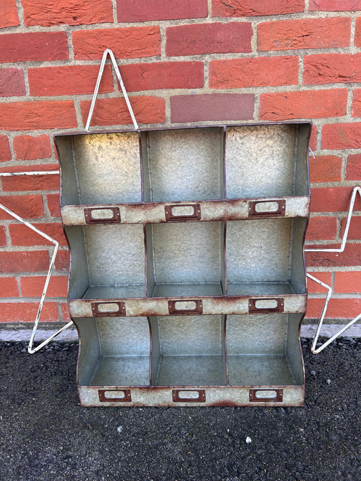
> Give me the width of the metal cubby compartment at pixel x=100, y=168, please. In centimetres, please.
16.0
> I'm wondering whether the industrial metal wall unit at pixel x=187, y=262 is less wide than 30 centimeters. Reply YES or NO.
NO
> Find the bigger object: the rectangular label holder at pixel x=182, y=212 or the single red brick at pixel x=304, y=34.
single red brick
> Which one is farther, camera-wise: the industrial metal wall unit at pixel x=187, y=262 or the rectangular label holder at pixel x=182, y=212?
industrial metal wall unit
